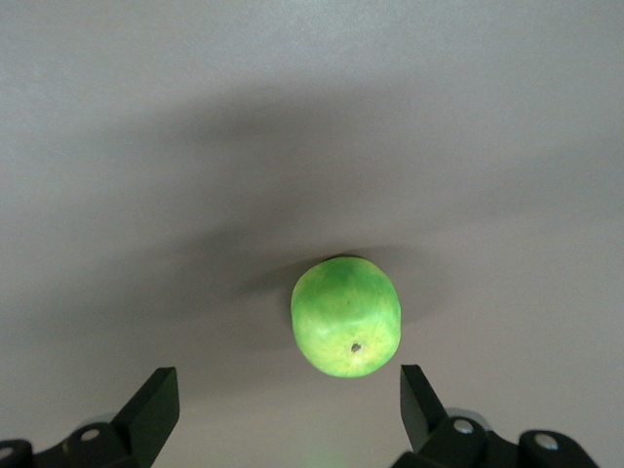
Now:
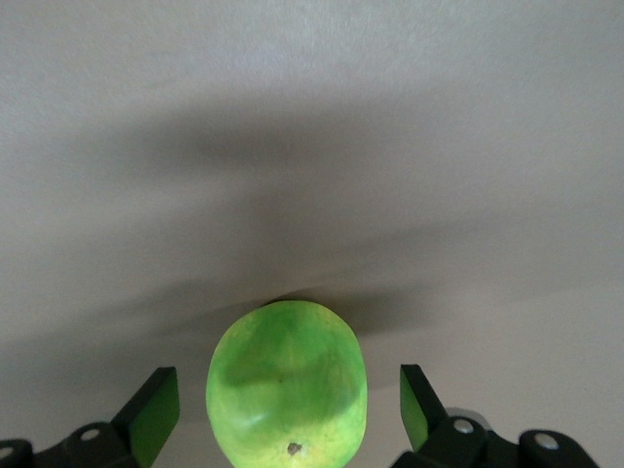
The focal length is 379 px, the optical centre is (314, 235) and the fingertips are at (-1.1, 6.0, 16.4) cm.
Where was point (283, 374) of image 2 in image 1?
[350, 299]
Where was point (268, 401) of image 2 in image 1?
[341, 315]
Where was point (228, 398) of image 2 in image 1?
[313, 315]
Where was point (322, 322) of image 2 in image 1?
[369, 269]
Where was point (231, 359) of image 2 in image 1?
[311, 292]
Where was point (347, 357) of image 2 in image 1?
[388, 291]
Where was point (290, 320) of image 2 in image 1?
[348, 267]
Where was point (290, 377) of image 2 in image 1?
[355, 300]
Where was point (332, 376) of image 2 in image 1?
[381, 301]
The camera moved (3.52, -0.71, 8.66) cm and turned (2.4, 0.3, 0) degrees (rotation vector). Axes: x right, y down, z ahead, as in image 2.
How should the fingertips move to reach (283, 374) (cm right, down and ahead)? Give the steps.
Same point in image 1: (350, 299)
Lens distortion: small
Without the rotation = (350, 299) rotated by (-2.4, -0.3, 0) degrees = (348, 315)
Disparity in x = 348 − 283 = 65 px
Pixels from centre = 348 − 314 = 34 px
Depth = (focal length × move right − pixels from centre × move ahead) ÷ disparity = (379 × 3.52 − 34 × 8.66) ÷ 65 = (1334.08 − 294.44) ÷ 65 = 1039.64 ÷ 65 = 16.0 cm
Right of the camera = (x − centre x) × depth ÷ focal length = (283 − 314) × 16.0 ÷ 379 = -1.3 cm
Down from the camera = (y − centre y) × depth ÷ focal length = (374 − 235) × 16.0 ÷ 379 = 5.9 cm
Offset = (right, down, depth) − fingertips = (-1.3, 5.9, 16.0) − (-1.1, 6.0, 16.4) = (-0.2, -0.1, -0.4) cm
Would the fingertips close on that exact spot? yes
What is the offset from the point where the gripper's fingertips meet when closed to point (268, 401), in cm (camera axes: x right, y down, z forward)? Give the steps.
Same point in image 1: (341, 315)
Lens distortion: small
Without the rotation = (341, 315) rotated by (-2.4, -0.3, 0) degrees = (339, 332)
Disparity in x = 339 − 268 = 71 px
Pixels from centre = 339 − 314 = 25 px
Depth = (focal length × move right − pixels from centre × move ahead) ÷ disparity = (379 × 3.52 − 25 × 8.66) ÷ 71 = (1334.08 − 216.5) ÷ 71 = 1117.58 ÷ 71 = 15.7 cm
Right of the camera = (x − centre x) × depth ÷ focal length = (268 − 314) × 15.7 ÷ 379 = -1.9 cm
Down from the camera = (y − centre y) × depth ÷ focal length = (401 − 235) × 15.7 ÷ 379 = 6.9 cm
Offset = (right, down, depth) − fingertips = (-1.9, 6.9, 15.7) − (-1.1, 6.0, 16.4) = (-0.8, 0.9, -0.7) cm
Would the fingertips close on that exact spot? yes
